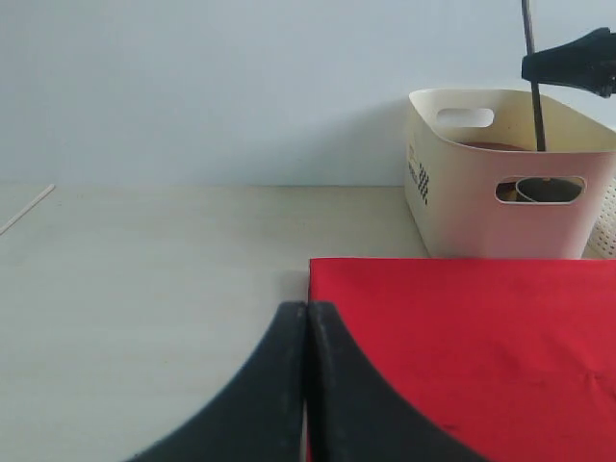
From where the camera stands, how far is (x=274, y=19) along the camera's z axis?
57.2cm

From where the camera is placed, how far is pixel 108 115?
634mm

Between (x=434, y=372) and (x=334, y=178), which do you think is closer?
(x=434, y=372)

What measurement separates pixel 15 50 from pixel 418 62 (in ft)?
1.642

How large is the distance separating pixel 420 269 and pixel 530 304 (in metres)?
0.098

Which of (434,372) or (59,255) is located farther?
(59,255)

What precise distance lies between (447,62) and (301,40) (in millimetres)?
183

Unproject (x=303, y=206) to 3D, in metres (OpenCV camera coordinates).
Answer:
(-0.003, -0.004, 0.623)

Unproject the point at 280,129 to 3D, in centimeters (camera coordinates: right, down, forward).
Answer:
(-3.5, -10.9, 64.0)

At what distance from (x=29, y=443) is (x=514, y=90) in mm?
608

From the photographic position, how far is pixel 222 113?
63.0 cm

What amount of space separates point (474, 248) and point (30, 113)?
58.1cm

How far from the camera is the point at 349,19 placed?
1.873ft

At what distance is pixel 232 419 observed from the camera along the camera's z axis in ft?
0.223

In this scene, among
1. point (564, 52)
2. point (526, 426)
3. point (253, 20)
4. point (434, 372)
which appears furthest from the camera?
point (253, 20)

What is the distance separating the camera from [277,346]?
0.299 ft

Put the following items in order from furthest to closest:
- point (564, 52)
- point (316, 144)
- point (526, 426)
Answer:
1. point (316, 144)
2. point (564, 52)
3. point (526, 426)

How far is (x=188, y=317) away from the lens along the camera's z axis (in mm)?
426

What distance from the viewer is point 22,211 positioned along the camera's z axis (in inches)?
24.18

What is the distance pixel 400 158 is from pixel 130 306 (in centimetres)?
40.2

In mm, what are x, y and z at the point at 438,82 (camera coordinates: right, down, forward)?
(169, -163, 609)

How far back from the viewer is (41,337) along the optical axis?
40.6 cm

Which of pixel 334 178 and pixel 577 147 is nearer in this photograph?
pixel 577 147
